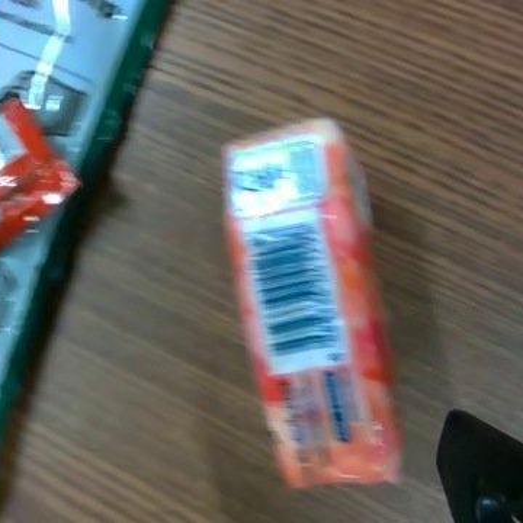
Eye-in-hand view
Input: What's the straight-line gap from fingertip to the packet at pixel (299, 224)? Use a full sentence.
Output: The gap from the gripper tips to the packet at pixel (299, 224) is around 45 millimeters.
